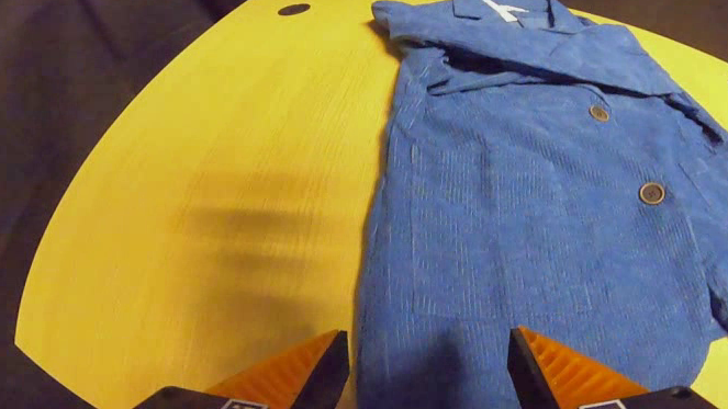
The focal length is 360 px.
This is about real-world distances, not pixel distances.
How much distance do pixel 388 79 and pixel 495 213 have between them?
8.12 inches

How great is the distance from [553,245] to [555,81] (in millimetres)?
217

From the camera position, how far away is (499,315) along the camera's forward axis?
189 mm

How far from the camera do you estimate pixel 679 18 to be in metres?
0.366

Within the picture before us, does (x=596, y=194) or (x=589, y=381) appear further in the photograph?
(x=596, y=194)

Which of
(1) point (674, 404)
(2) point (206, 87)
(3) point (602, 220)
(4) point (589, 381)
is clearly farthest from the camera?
(2) point (206, 87)

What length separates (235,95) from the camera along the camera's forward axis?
1.202 ft

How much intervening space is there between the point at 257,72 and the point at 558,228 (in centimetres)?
37.8

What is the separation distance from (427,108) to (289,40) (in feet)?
0.871

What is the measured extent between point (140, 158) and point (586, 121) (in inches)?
18.13

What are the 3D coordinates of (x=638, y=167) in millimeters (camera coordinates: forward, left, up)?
(227, -227, 39)

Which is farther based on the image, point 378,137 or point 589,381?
point 378,137

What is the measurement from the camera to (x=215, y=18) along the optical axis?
66.3 centimetres

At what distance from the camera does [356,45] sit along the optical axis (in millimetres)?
401

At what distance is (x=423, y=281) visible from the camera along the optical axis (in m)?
0.208

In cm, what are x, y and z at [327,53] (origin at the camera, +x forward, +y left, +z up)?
(39.7, 5.2, 21.1)

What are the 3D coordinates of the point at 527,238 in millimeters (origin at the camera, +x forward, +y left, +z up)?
(217, -110, -26)

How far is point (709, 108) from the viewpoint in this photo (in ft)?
0.980

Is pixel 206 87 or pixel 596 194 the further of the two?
pixel 206 87

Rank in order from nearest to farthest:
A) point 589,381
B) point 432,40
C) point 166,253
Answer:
1. point 589,381
2. point 166,253
3. point 432,40

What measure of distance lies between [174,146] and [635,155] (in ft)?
1.467

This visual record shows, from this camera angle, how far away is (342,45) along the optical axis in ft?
1.330

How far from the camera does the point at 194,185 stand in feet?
0.957
